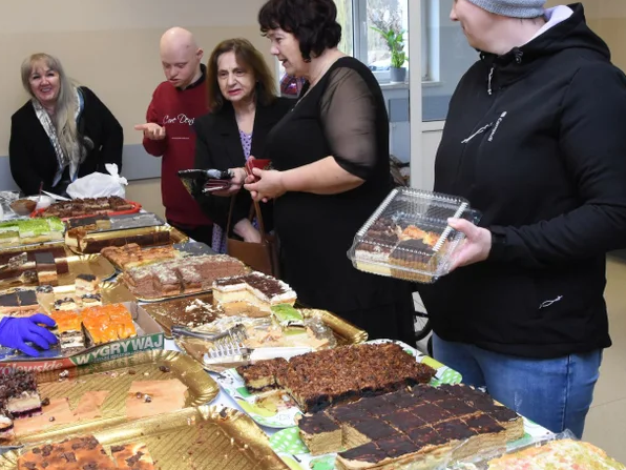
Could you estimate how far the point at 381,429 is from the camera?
1525 mm

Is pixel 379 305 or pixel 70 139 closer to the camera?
pixel 379 305

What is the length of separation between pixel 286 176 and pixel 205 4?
3190mm

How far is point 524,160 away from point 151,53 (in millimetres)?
4078

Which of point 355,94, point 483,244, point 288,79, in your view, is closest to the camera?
point 483,244

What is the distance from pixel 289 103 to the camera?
349 cm

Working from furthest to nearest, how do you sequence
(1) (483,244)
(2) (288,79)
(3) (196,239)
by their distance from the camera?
(2) (288,79), (3) (196,239), (1) (483,244)

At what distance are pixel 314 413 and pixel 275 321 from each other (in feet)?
1.99

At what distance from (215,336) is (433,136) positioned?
4.71 m

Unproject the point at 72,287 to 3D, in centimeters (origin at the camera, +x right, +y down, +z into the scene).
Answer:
(-82, 18, 275)

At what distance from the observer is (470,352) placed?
1.97m

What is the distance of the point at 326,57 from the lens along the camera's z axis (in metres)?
2.64

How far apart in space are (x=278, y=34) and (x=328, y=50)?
0.17 meters

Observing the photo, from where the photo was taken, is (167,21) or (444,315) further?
(167,21)

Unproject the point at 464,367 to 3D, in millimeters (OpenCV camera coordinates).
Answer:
(385, 335, 2018)

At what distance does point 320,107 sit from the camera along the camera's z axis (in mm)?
2602

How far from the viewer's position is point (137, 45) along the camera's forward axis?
17.5 feet

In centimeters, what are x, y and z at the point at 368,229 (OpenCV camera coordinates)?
(14, -1, 202)

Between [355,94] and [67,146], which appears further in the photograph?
[67,146]

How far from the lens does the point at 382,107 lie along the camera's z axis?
8.51ft

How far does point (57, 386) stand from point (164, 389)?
0.28 metres

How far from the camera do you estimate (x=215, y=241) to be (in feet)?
11.9

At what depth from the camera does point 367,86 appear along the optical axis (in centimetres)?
256
